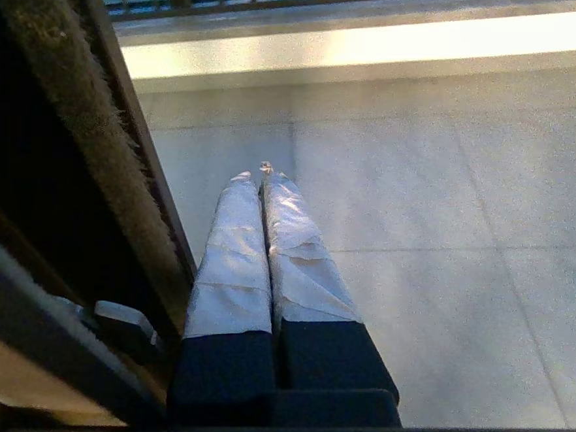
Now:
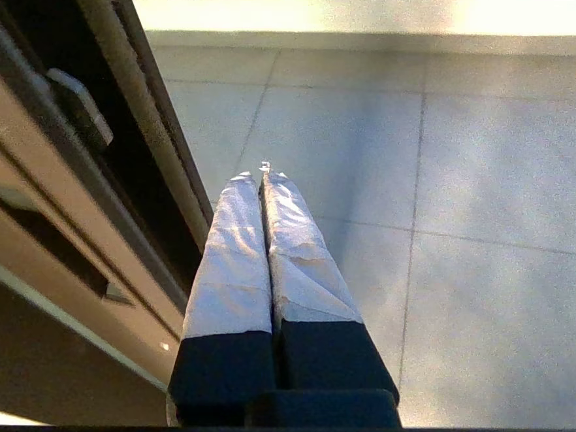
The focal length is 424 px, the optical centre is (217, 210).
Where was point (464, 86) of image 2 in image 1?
[323, 112]
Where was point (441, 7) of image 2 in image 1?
[295, 44]
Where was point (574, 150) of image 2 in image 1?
[418, 159]
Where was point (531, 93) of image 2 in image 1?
[378, 113]
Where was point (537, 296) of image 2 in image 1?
[409, 293]
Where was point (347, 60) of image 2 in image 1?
[219, 97]
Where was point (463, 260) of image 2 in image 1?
[344, 271]
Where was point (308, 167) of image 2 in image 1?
[194, 204]
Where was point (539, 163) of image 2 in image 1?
[394, 174]
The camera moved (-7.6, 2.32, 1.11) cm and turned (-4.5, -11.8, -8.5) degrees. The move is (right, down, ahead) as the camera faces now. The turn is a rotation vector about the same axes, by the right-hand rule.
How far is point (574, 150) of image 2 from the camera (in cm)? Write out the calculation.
Same point in image 1: (418, 159)
Lens distortion: too large to triangulate
Depth by eye: about 125.6 cm
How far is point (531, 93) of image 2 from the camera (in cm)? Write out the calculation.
Same point in image 1: (378, 113)
Lens distortion: too large to triangulate
Depth by eye: about 139.5 cm
